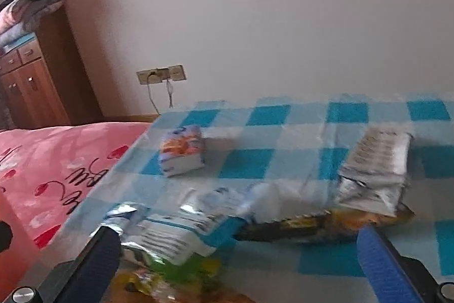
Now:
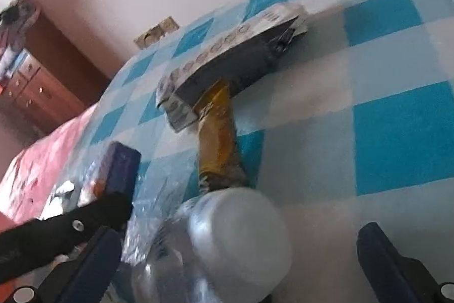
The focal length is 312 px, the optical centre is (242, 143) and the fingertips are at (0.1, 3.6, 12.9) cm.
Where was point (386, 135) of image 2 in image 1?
out of view
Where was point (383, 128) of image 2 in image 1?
out of view
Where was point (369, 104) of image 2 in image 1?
[445, 222]
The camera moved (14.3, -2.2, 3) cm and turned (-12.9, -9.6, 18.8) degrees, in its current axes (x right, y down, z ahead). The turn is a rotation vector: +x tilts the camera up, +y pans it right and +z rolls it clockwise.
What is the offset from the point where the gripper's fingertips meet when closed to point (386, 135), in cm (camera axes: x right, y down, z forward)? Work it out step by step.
In image 1: out of view, so can't triangulate
Estimated depth ≈ 14.2 cm
Right of the camera ≈ 7.1 cm
Down from the camera ≈ -0.4 cm
From the fingertips = (right, down, depth) - fingertips = (7.1, -0.4, 14.2) - (0.1, 3.6, 12.9) = (7.0, -4.0, 1.3) cm
Between the fingers? no
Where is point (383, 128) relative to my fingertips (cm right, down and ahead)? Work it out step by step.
In image 1: out of view, so can't triangulate
Estimated depth ≈ 14.5 cm
Right of the camera ≈ 7.1 cm
Down from the camera ≈ -0.8 cm
From the fingertips = (right, down, depth) - fingertips = (7.1, -0.8, 14.5) - (0.1, 3.6, 12.9) = (7.0, -4.4, 1.6) cm
Between the fingers? no
